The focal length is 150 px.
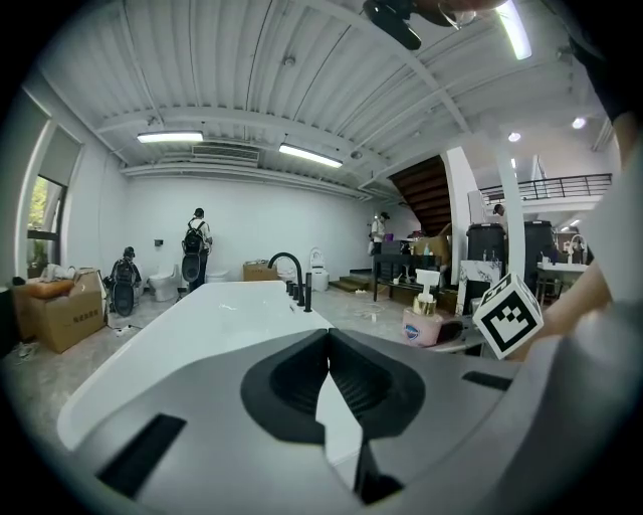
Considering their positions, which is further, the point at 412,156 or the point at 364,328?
the point at 412,156

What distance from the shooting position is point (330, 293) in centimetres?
304.4

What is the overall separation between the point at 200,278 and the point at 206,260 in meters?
0.321

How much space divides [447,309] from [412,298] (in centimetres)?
59.8

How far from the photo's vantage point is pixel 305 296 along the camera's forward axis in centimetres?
70.4

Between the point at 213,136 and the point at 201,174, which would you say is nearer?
the point at 213,136

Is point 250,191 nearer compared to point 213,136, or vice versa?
point 213,136

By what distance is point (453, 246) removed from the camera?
1.871m

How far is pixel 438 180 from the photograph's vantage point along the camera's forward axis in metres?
2.442

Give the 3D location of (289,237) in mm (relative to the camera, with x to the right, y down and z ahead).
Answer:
(-742, -387, 3291)

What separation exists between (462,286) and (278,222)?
129.69 inches

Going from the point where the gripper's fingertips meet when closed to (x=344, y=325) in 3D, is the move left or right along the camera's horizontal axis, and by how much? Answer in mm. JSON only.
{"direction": "right", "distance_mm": 234}

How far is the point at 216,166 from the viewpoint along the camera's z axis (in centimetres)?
219.9

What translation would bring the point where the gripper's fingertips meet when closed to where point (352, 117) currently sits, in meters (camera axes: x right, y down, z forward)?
(0.403, -2.035, 1.597)

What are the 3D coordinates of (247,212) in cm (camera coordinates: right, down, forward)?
(-156.7, -88.3, 288.8)

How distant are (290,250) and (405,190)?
299.5cm

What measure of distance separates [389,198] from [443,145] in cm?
241.1

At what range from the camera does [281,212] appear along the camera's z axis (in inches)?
126.25

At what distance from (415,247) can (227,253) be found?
3434 millimetres

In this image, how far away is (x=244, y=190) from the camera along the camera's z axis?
9.340 ft

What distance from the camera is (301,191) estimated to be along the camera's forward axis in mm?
3412

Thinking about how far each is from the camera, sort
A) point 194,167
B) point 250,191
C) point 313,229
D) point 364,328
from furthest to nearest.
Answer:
point 313,229 > point 250,191 > point 194,167 > point 364,328

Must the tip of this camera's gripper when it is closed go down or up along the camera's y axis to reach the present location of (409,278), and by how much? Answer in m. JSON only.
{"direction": "down", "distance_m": 0.313}

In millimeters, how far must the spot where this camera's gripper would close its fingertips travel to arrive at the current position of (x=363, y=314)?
2089

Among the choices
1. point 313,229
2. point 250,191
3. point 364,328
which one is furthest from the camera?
point 313,229

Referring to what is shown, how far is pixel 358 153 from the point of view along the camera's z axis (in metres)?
2.111

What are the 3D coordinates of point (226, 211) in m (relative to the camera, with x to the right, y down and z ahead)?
(-1.954, -0.882, 2.699)
